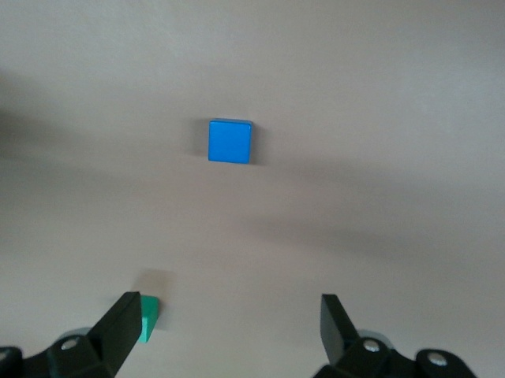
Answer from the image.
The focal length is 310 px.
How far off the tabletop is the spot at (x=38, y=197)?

Approximately 0.0 centimetres.

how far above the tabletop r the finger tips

Approximately 28.1 centimetres.

